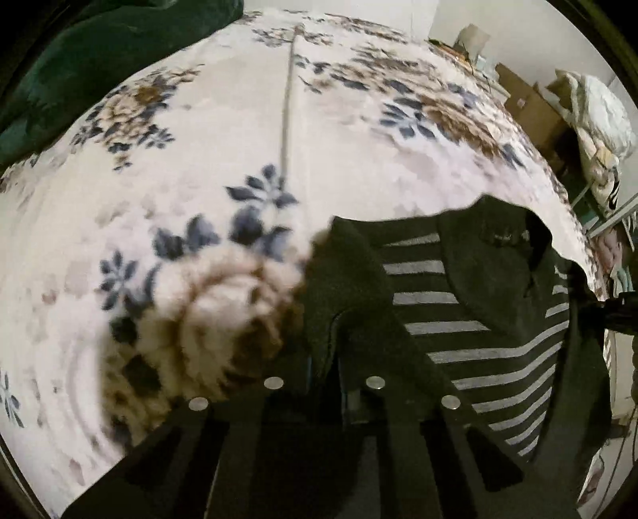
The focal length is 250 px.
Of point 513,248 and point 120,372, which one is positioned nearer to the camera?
point 120,372

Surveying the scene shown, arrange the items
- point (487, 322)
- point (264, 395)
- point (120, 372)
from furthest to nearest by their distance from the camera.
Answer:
1. point (487, 322)
2. point (120, 372)
3. point (264, 395)

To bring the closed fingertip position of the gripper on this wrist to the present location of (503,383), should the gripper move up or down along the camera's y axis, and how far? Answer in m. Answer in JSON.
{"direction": "down", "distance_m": 0.039}

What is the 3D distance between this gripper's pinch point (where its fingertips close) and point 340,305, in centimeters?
2.6

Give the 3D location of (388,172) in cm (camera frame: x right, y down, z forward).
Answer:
(5.4, -7.5, 17.0)

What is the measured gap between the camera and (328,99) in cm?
20.6

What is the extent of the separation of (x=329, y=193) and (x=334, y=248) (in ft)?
0.14

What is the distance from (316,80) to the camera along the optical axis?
223mm

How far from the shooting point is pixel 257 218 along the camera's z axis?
0.14m

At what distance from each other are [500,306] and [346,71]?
32.9cm

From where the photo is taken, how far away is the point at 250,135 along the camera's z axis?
169 millimetres

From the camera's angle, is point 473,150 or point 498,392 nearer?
point 498,392

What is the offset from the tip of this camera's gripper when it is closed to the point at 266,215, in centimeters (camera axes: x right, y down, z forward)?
(-3.0, -6.7, 1.1)

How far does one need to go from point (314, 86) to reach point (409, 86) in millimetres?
158

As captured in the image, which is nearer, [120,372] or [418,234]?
[120,372]

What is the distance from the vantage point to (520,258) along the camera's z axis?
0.15 meters

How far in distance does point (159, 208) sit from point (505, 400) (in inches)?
10.23

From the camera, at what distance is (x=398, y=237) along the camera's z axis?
0.485 feet

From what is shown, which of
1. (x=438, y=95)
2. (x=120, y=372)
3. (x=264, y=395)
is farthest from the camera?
(x=438, y=95)

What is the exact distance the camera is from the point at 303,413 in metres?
0.07

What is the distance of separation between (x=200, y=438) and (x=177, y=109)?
10.28 inches

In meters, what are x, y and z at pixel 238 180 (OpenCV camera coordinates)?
(-0.052, -0.060, 0.149)

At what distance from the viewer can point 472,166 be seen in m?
0.20

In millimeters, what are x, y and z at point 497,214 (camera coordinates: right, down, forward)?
(150, -46, 157)

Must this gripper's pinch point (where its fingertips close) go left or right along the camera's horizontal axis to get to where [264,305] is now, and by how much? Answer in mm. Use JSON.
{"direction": "left", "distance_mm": 26}

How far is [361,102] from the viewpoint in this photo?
213 millimetres

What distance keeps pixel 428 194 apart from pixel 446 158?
2.67 inches
